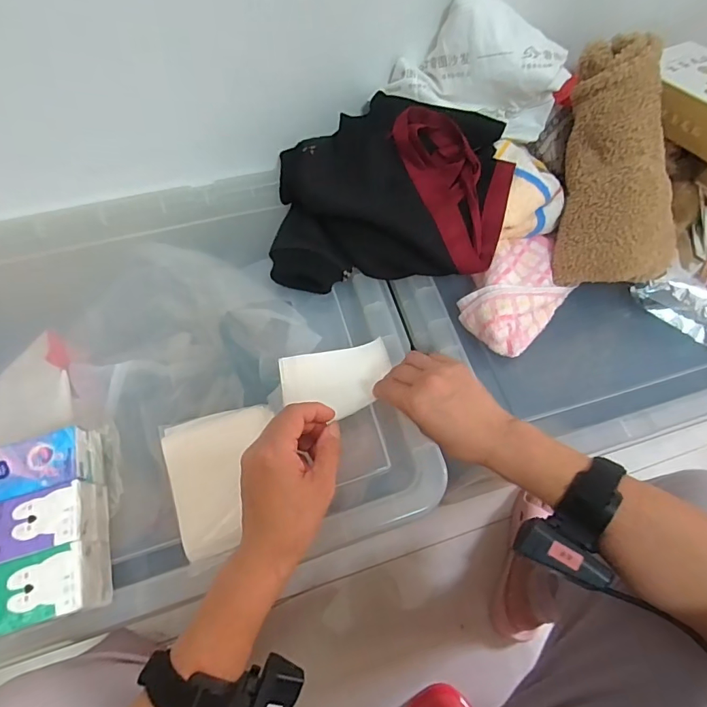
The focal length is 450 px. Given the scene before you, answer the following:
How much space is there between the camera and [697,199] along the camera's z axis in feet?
1.71

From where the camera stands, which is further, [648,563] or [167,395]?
[167,395]

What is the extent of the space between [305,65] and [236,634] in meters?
0.58

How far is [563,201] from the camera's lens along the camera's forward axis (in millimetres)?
521

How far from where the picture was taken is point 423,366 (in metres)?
0.42

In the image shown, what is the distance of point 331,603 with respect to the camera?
76.9 cm

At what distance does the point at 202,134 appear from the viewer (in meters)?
0.58

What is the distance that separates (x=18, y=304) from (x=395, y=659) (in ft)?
2.48

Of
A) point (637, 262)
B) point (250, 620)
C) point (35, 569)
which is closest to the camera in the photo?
point (250, 620)

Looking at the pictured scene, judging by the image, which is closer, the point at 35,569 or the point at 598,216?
the point at 35,569

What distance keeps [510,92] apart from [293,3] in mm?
262

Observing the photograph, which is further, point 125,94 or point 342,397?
point 125,94

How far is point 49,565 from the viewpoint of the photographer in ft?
1.24

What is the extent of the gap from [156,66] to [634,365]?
72.3 centimetres

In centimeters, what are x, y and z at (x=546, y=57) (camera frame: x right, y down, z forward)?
(21.0, -32.0, 47.4)

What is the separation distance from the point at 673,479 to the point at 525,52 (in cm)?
45.6

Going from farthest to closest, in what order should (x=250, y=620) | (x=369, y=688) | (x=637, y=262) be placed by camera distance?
1. (x=369, y=688)
2. (x=637, y=262)
3. (x=250, y=620)

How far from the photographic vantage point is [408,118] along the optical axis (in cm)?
47.6

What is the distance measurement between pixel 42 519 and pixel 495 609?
0.66 meters

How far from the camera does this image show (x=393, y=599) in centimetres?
76.9

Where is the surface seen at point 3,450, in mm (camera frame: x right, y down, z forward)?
(-313, 88, 426)

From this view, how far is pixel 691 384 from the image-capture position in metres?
0.54

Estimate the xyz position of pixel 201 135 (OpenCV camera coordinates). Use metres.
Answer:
(-0.190, -0.277, 0.585)
